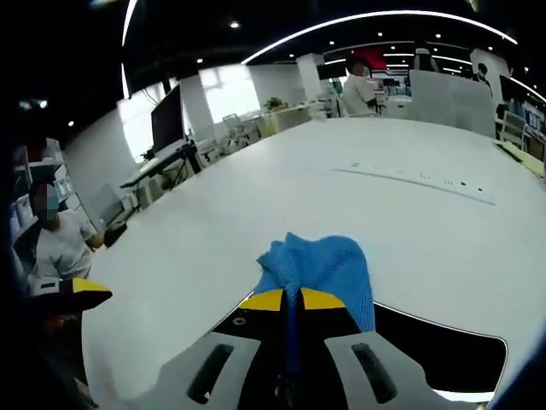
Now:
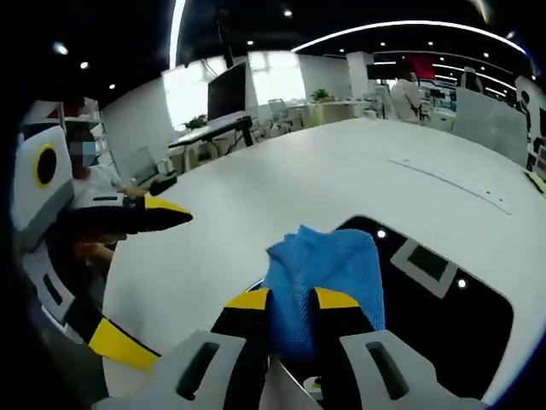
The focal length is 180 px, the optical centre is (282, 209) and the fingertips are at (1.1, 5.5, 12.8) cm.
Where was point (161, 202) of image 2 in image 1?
[86, 282]
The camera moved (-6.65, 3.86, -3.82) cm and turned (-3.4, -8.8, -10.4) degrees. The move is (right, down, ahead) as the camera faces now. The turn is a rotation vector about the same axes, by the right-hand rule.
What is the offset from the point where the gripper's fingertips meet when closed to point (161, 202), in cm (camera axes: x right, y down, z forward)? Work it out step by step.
Same point in image 1: (86, 282)
Lens distortion: too large to triangulate
Depth: about 13.5 cm
Right of the camera: about -10.9 cm
Down from the camera: about -0.7 cm
Offset = (right, down, depth) - fingertips = (-10.9, -0.7, 13.5) - (1.1, 5.5, 12.8) = (-12.0, -6.2, 0.7) cm
Between the fingers? no
